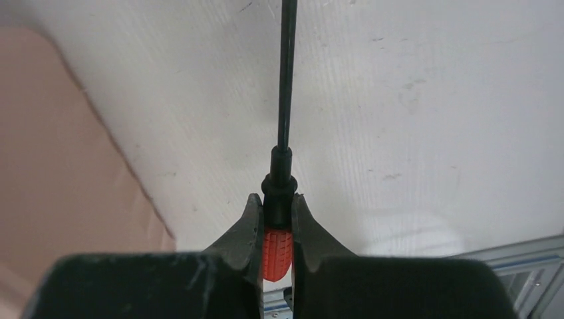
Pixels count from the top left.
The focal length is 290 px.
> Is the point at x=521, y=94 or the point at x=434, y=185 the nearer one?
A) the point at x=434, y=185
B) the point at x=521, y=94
B)
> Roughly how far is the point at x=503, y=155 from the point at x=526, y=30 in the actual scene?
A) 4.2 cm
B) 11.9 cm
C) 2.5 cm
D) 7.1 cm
B)
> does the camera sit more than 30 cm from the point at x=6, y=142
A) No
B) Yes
A)
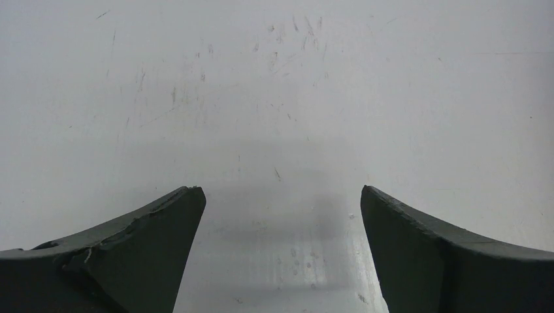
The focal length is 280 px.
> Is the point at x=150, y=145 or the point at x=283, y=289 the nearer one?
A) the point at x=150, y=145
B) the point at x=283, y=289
B)
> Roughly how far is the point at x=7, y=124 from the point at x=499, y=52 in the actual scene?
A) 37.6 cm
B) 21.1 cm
A)
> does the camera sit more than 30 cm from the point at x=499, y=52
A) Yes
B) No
B)
